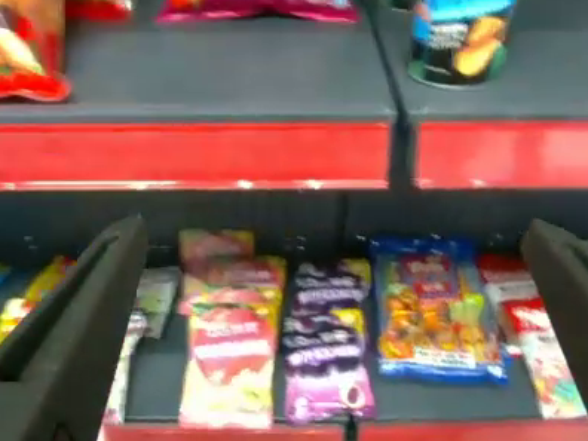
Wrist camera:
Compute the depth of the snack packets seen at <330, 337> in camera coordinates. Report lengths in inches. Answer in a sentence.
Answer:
In camera coordinates, the snack packets seen at <330, 337> have a depth of 25.9 inches.
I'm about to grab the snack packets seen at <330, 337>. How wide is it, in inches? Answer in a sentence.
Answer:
A grasp on the snack packets seen at <330, 337> requires a jaw opening of about 4.5 inches.
